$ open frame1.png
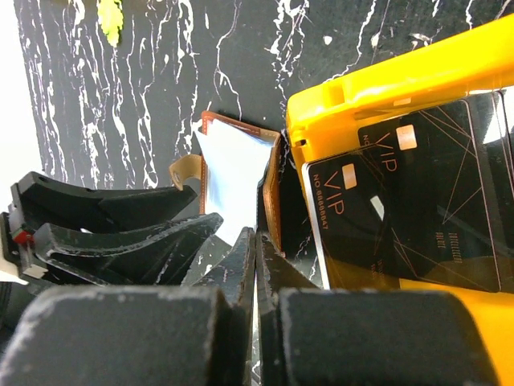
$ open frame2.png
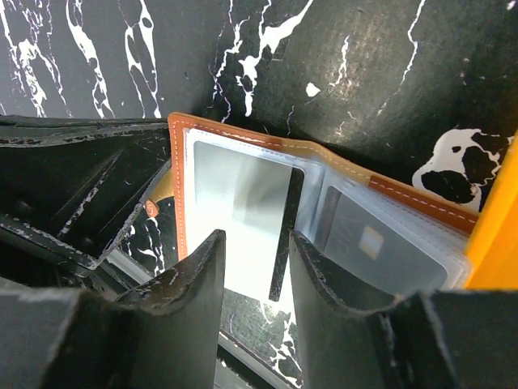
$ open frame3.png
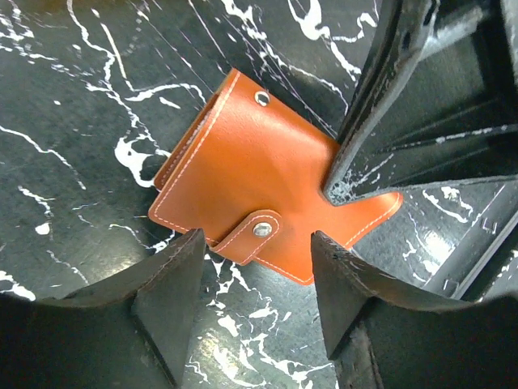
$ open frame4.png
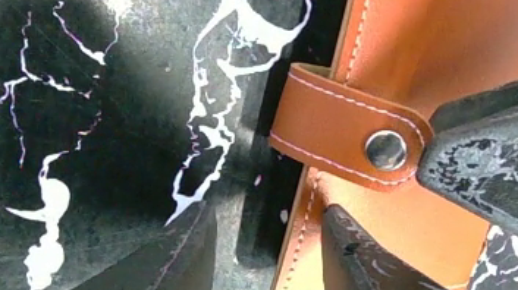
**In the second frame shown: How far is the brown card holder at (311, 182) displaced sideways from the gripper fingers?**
0.02 m right

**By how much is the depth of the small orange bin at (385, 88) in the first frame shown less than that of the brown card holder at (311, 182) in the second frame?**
0.05 m

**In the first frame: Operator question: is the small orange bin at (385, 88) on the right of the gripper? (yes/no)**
yes

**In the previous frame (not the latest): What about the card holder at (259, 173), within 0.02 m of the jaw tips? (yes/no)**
no

